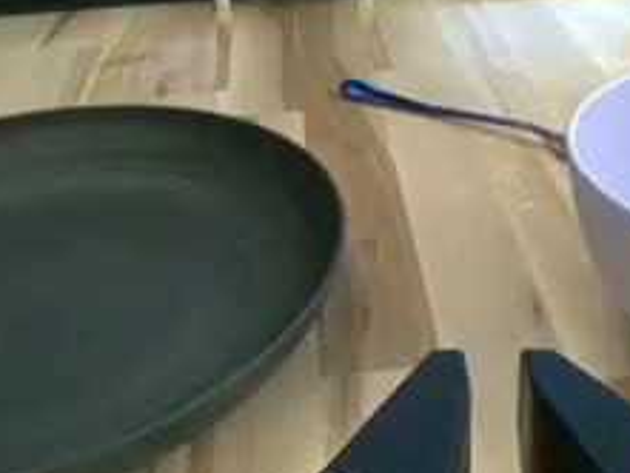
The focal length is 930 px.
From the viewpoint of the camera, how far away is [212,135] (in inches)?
17.15

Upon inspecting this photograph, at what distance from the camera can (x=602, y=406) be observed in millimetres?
85

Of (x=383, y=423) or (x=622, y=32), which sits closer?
(x=383, y=423)

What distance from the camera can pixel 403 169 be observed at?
45.4cm

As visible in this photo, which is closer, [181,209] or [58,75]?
[181,209]

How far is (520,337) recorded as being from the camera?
33.6 centimetres

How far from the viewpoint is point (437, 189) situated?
17.09 inches

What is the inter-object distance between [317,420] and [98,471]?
0.244 ft

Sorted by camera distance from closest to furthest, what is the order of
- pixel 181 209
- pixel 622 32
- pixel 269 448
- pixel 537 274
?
1. pixel 269 448
2. pixel 537 274
3. pixel 181 209
4. pixel 622 32

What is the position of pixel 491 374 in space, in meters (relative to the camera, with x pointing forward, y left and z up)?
(0.319, -0.063, -0.048)

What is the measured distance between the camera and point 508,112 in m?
0.498

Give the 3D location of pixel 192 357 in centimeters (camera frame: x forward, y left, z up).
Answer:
(33.4, 4.2, -4.3)

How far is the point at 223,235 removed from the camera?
1.303ft

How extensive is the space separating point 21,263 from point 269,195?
10.6 cm

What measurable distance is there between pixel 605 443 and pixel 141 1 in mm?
691

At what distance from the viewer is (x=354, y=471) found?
2.89 inches

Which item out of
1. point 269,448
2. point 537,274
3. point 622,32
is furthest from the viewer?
point 622,32

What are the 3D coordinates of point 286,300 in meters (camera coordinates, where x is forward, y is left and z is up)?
(0.350, 0.009, -0.024)

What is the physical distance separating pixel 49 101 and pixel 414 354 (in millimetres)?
328

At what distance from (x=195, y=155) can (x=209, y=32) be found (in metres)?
0.233

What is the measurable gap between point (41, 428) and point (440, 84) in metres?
0.320

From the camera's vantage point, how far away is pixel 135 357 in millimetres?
338
